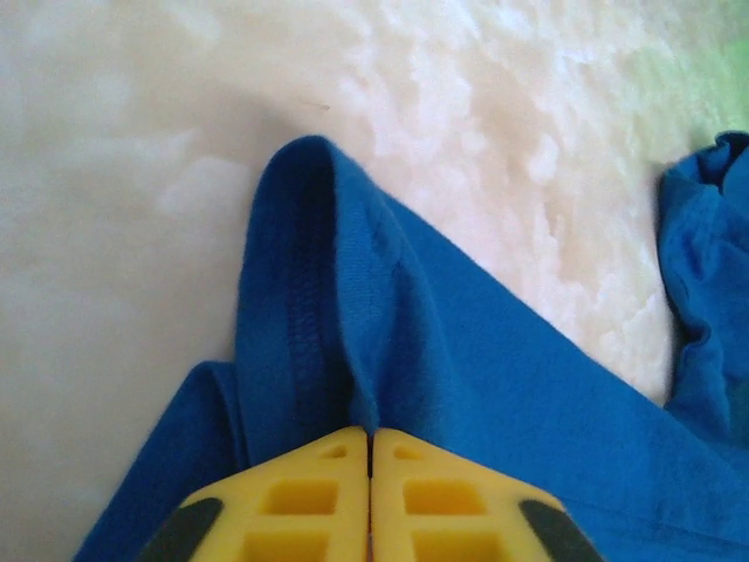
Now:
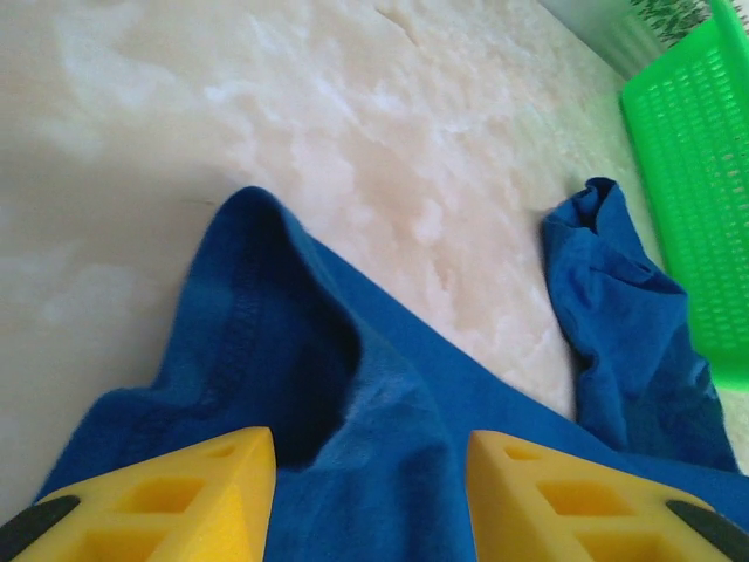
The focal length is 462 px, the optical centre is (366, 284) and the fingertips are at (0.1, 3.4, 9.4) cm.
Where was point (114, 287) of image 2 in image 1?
[226, 183]
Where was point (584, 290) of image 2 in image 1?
[699, 257]
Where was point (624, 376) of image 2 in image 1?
[731, 355]
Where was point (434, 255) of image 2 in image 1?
[545, 197]
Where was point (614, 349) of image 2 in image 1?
[724, 324]
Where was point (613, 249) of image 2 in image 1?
[739, 216]
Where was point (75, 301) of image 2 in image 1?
[189, 192]
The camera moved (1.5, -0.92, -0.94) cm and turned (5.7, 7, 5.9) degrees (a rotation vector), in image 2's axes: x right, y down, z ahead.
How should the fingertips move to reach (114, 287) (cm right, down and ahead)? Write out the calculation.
Match in image 1: (226, 183)
Lens distortion: small
Without the rotation = (226, 183) rotated by (-5.7, -7, -5.9) degrees = (157, 245)
Shift in x = 157 - 114 = 43 px
Pixels from centre = 157 - 366 = -209 px
Depth = (focal length · move right - pixels from centre · move ahead) / shift = (462 · 1.5 - (-209) · (-0.94)) / 43 = (693 - 196.46) / 43 = 496.54 / 43 = 11.5 cm
Right of the camera = (x - centre x) · depth / focal length = (114 - 366) · 11.5 / 462 = -6.3 cm
Down from the camera = (y - centre y) · depth / focal length = (287 - 284) · 11.5 / 462 = 0.1 cm
From the fingertips = (right, down, depth) - fingertips = (-6.3, 0.1, 11.5) - (0.1, 3.4, 9.4) = (-6.4, -3.3, 2.1) cm
Would closing now pinch that exact spot? no
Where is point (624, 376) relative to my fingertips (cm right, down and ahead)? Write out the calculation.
Match in image 1: (731, 355)
Lens distortion: small
Without the rotation = (731, 355) rotated by (-5.7, -7, -5.9) degrees = (659, 362)
Shift in x = 659 - 624 = 35 px
Pixels from centre = 659 - 366 = 293 px
Depth = (focal length · move right - pixels from centre · move ahead) / shift = (462 · 1.5 - 293 · (-0.94)) / 35 = (693 - (-275.42)) / 35 = 968.42 / 35 = 27.7 cm
Right of the camera = (x - centre x) · depth / focal length = (624 - 366) · 27.7 / 462 = 15.5 cm
Down from the camera = (y - centre y) · depth / focal length = (376 - 284) · 27.7 / 462 = 5.5 cm
From the fingertips = (right, down, depth) - fingertips = (15.5, 5.5, 27.7) - (0.1, 3.4, 9.4) = (15.4, 2.1, 18.3) cm
Would closing now pinch that exact spot? no
